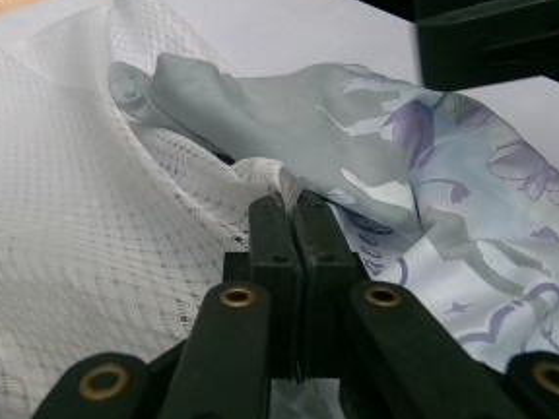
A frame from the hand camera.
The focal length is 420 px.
Is the spot at pixel x=76, y=105 out past 59 centimeters from the camera? Reply YES or NO. -> NO
Need to know the nearer one: the spot at pixel x=550, y=156 or the spot at pixel x=43, y=175. Answer in a sentence. -> When the spot at pixel x=550, y=156 and the spot at pixel x=43, y=175 are compared by distance to the camera, the closer is the spot at pixel x=43, y=175.
State how much farther from the camera the spot at pixel x=140, y=233 is than the spot at pixel x=371, y=392. Answer in a sentence. -> Seen from the camera, the spot at pixel x=140, y=233 lies further off than the spot at pixel x=371, y=392 by about 14.1 centimeters.
I'm trying to figure out how much farther back the spot at pixel x=107, y=39 is than the spot at pixel x=416, y=313. Any idea? Answer in a sentence. -> The additional distance from the camera to the spot at pixel x=107, y=39, beyond the spot at pixel x=416, y=313, is 22.1 centimeters.
How far is the spot at pixel x=76, y=105 located from the spot at pixel x=550, y=156? Answer in a sentence. -> Measured point to point, the spot at pixel x=76, y=105 and the spot at pixel x=550, y=156 are 30.9 centimeters apart.
What is the direct line distance between the spot at pixel x=43, y=175 and the spot at pixel x=371, y=392? Answer in a sentence. -> The actual distance between the spot at pixel x=43, y=175 and the spot at pixel x=371, y=392 is close to 22.4 centimeters.
